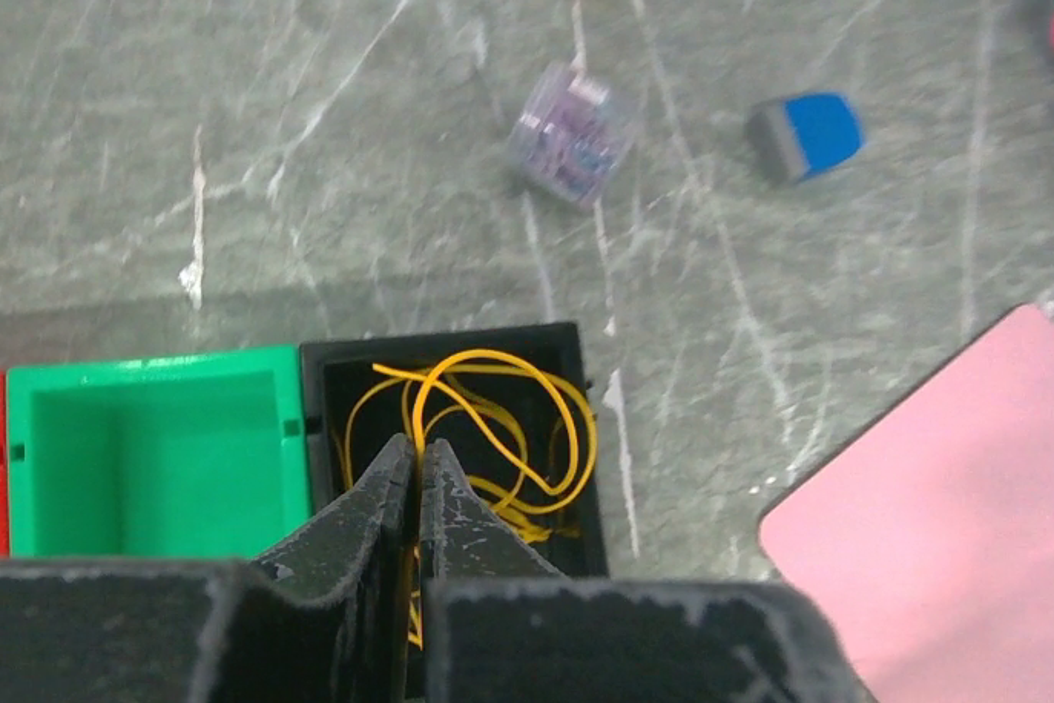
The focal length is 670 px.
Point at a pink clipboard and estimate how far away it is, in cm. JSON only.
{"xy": [936, 536], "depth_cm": 35.7}
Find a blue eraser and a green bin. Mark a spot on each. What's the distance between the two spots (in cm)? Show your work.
Blue eraser: pixel (806, 129), depth ~ 36.3 cm
Green bin: pixel (155, 441), depth ~ 34.3 cm
Difference across the image ~ 38.9 cm
Depth difference = 36.3 - 34.3 = 2.0 cm
Total distance = sqrt(difference across the image**2 + depth difference**2) = sqrt(38.9**2 + 2.0**2) = 39.0 cm
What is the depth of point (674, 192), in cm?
37.8
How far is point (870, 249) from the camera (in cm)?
37.9
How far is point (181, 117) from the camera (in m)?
0.37
